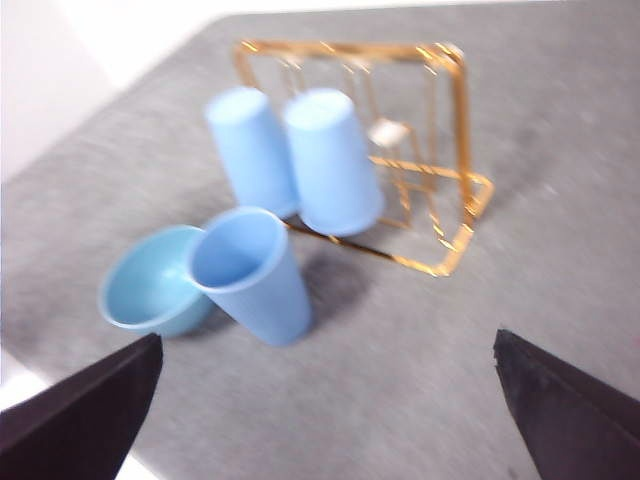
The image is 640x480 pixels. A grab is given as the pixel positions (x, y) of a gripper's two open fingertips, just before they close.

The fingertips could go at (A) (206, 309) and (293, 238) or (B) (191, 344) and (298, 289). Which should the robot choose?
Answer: A

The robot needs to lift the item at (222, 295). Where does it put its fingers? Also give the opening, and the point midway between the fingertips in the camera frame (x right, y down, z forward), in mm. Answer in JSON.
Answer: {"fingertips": [[201, 300], [294, 238]], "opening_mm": 90, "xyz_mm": [-65, 24, 368]}

